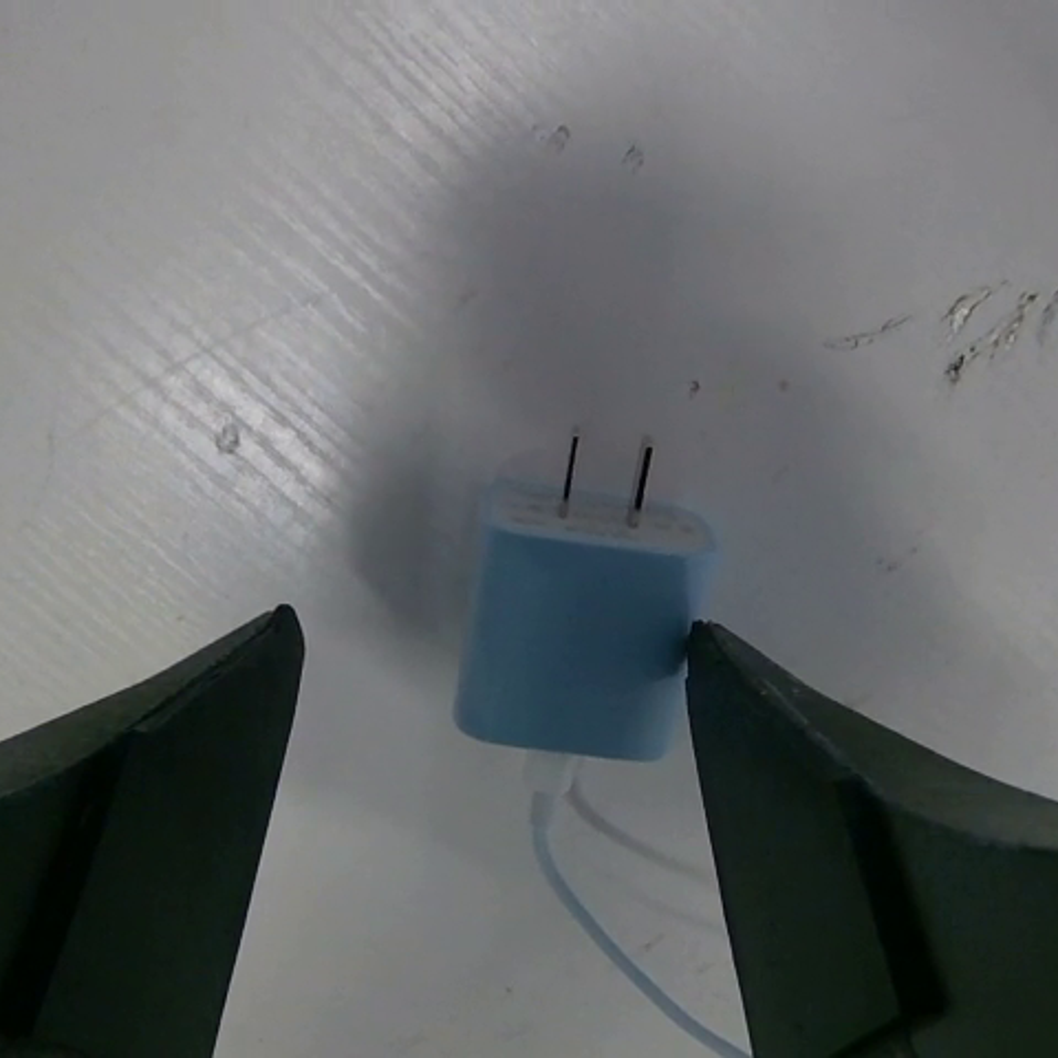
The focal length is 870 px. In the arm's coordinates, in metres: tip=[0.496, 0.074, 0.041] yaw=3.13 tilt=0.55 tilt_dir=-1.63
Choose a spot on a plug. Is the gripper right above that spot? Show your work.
Plug: pixel (589, 583)
Where the gripper would land: (491, 637)
Offset right in the image ≈ 0.016 m
Offset up in the image ≈ 0.011 m
Image right, in the arm's axes = (cos(yaw), sin(yaw)) = (cos(3.13), sin(3.13)) = (-1.000, 0.012)
Image up, in the arm's axes = (-sin(yaw), cos(yaw)) = (-0.012, -1.000)
Move = offset right × image right + offset up × image up = 0.016 × (-1.000, 0.012) + 0.011 × (-0.012, -1.000) = (-0.016, -0.011) m
Target = tip + move = (0.496, 0.074) + (-0.016, -0.011) = (0.480, 0.063) m
Distance to move = √((-0.016)² + (-0.011)²) = 0.019 m
Lined up (within 0.02 m)? 0.019 < 0.02, so yes
